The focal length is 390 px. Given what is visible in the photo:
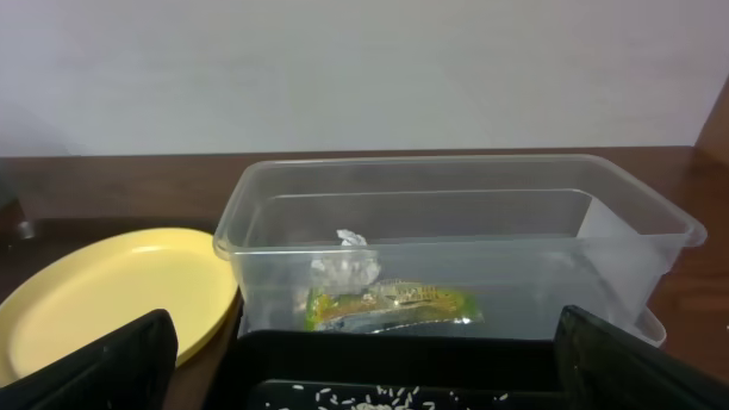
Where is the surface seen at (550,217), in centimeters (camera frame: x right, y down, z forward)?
(18.0, 1.2, 37.5)

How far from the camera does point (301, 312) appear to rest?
0.953 feet

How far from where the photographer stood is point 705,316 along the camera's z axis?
32.0 centimetres

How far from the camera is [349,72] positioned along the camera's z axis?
561mm

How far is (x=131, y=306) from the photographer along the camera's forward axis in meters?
0.326

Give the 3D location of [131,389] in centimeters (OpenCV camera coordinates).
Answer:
(-4.7, 3.7, 7.7)

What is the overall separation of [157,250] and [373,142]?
356 mm

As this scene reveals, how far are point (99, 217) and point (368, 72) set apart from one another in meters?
0.401

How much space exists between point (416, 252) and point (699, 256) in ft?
1.090

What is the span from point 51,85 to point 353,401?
627 mm

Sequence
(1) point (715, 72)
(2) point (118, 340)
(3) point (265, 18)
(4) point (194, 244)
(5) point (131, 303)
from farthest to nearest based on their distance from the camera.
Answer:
(1) point (715, 72) → (3) point (265, 18) → (4) point (194, 244) → (5) point (131, 303) → (2) point (118, 340)

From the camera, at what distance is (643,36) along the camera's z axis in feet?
1.793

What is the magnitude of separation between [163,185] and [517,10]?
0.543 metres

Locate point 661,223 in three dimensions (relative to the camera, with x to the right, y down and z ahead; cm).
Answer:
(20.8, 1.3, 27.2)

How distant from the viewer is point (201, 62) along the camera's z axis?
54.7cm

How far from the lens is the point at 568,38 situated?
546 mm

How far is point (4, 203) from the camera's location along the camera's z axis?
482 millimetres

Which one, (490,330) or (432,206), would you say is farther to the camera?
(432,206)

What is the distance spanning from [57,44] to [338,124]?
1.345 ft

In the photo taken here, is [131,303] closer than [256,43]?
Yes

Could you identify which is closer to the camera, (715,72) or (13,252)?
(13,252)

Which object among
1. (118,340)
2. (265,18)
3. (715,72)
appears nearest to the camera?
(118,340)

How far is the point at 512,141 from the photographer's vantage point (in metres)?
0.626
